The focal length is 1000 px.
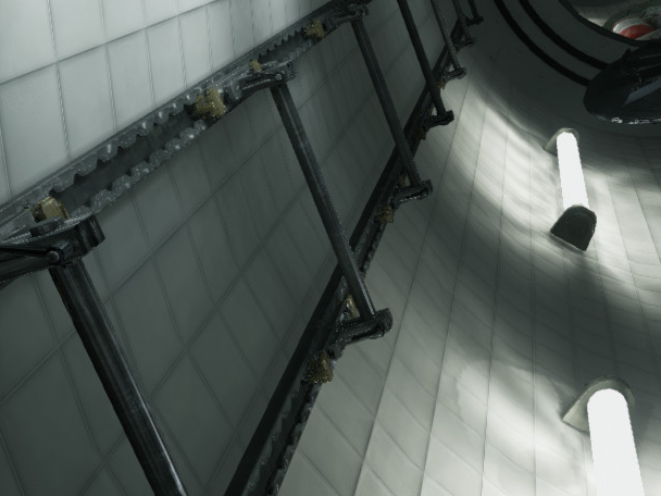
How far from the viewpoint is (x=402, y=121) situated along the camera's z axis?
5234 millimetres

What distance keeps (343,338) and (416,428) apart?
0.48 metres

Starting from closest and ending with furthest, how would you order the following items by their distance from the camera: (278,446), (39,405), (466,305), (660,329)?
(39,405) < (278,446) < (466,305) < (660,329)

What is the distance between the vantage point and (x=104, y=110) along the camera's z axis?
251cm

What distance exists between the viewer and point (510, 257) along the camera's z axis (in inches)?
204

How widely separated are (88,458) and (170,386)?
310 millimetres

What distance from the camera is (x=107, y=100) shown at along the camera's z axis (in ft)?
8.27

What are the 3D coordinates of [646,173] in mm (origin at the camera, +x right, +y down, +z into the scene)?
(2540, -582, 7795)

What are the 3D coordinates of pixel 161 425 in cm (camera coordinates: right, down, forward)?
(-33, 36, 233)

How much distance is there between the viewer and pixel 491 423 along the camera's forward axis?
3717mm

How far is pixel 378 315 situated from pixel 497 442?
2.85ft

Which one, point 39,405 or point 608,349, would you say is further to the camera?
point 608,349

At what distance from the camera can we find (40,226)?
6.52 feet

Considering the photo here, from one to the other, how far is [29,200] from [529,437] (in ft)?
7.74

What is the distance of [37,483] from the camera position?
202 centimetres

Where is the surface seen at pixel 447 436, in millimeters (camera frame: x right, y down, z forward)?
(406, 623, 3431)

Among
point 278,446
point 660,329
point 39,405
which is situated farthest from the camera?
point 660,329

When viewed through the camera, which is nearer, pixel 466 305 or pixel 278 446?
pixel 278 446

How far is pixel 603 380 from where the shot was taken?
12.6 feet

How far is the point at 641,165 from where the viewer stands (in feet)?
26.1

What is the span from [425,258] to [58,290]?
245 cm

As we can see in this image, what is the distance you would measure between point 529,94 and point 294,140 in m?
5.86

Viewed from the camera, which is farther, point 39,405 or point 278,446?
point 278,446
